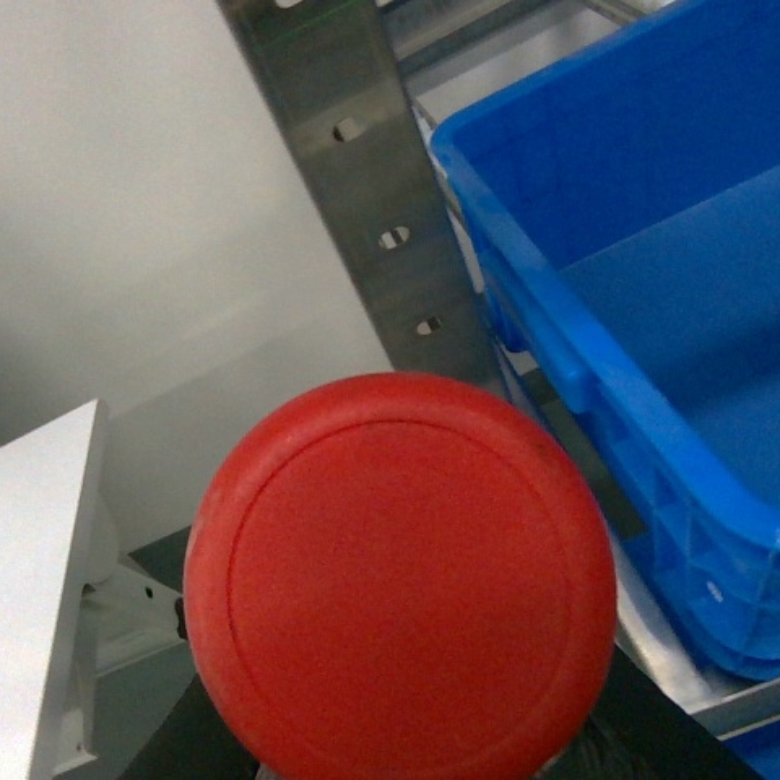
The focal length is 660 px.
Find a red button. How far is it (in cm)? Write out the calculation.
Position in the image: (402, 572)
Edge pixels: (184, 576), (615, 576)
Apparent span = 615 - 184 = 431 px
Physical span ≈ 4.2 cm
Distance from the camera = focal length * physical span / apparent span = 660 * 4.2 / 431 = 6.4 cm
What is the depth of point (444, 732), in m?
0.062
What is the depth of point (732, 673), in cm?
30.4
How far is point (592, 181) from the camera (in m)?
0.471
